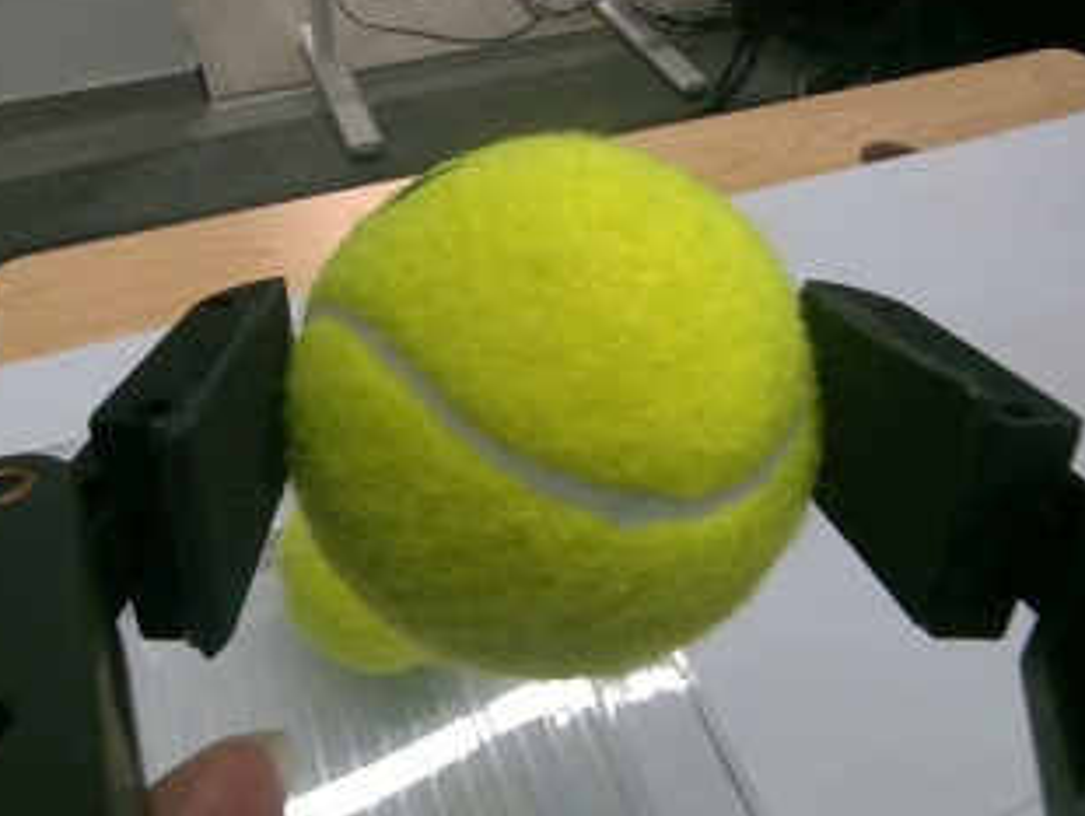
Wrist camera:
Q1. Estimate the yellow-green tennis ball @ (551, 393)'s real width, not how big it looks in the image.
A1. approx. 0.067 meters

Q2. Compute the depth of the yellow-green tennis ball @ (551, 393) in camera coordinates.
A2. approx. 0.081 meters

